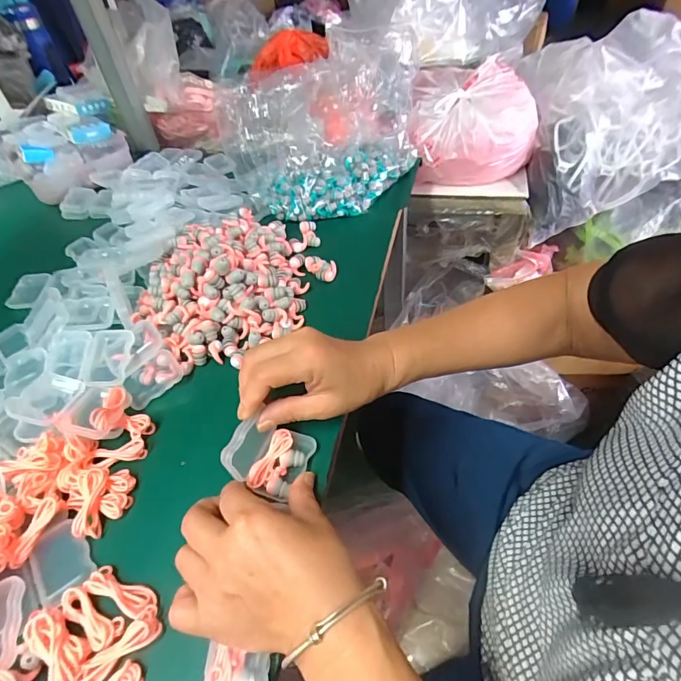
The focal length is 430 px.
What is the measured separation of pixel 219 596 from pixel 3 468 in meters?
0.214

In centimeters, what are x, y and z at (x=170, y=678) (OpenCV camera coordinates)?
(-10.2, 20.3, 25.1)

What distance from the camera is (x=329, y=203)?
55.2 centimetres

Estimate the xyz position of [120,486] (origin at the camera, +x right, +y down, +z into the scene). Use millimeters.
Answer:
(-169, 112, 326)

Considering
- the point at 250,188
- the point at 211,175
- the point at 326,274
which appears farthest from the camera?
the point at 211,175

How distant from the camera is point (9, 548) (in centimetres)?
29.1

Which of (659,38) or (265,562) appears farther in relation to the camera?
(659,38)

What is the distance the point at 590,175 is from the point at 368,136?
362 mm

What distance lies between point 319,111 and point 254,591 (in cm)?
69.2

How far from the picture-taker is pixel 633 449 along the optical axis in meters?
0.275

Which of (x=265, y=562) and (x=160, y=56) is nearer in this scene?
(x=265, y=562)

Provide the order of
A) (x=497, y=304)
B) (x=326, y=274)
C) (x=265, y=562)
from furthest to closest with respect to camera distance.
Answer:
(x=326, y=274), (x=497, y=304), (x=265, y=562)

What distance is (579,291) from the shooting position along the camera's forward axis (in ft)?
1.178

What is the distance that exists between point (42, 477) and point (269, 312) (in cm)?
22.9

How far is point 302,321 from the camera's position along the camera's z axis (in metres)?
0.440

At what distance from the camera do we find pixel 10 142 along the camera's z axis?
2.316 ft

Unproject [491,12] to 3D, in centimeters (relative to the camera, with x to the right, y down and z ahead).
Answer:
(29.2, -63.1, 86.4)

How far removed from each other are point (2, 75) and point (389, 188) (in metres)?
0.830

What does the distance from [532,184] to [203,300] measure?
0.586 m

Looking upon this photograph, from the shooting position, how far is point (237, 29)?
0.900 metres

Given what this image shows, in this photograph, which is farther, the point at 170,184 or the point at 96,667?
the point at 170,184

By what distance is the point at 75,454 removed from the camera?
33.0 centimetres

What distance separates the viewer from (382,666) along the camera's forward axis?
208 millimetres
